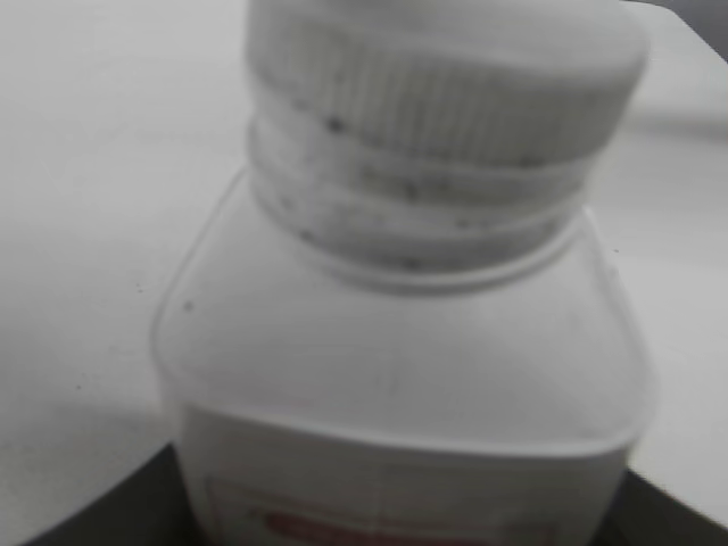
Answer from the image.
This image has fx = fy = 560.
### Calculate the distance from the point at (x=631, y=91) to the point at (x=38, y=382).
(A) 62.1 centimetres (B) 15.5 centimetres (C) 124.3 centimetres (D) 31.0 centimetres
D

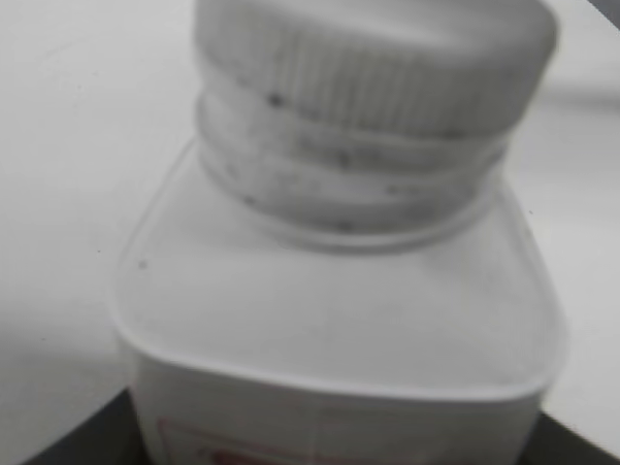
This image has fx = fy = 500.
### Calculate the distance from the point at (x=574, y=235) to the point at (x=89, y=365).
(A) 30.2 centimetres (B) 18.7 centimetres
B

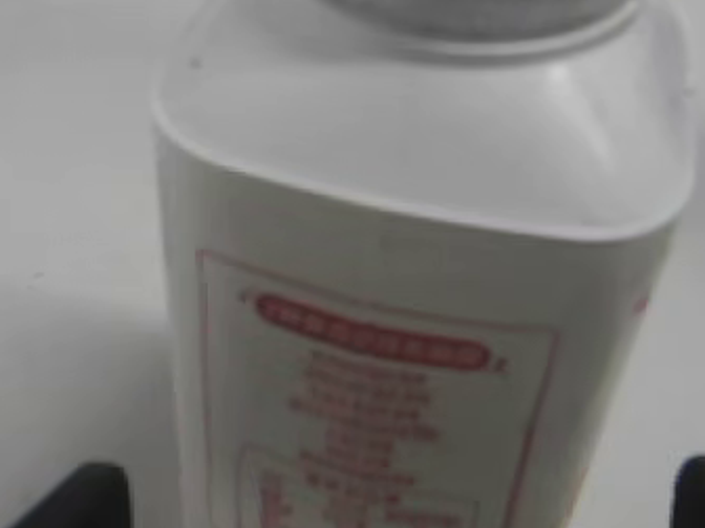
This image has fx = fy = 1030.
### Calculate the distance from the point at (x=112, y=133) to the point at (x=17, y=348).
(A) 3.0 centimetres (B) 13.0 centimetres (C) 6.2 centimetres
C

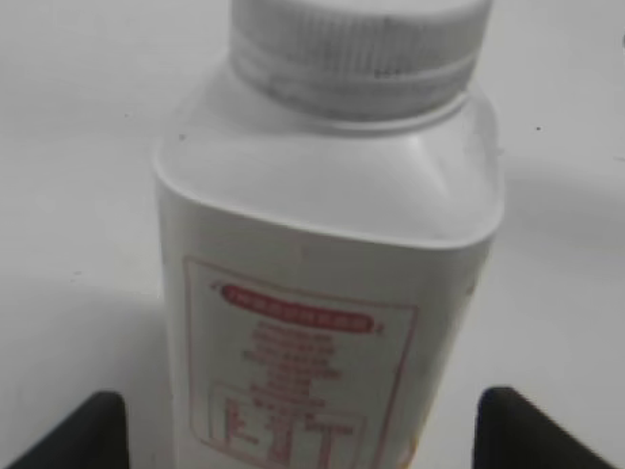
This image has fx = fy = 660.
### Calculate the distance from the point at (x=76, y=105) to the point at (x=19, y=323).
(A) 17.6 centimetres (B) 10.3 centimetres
B

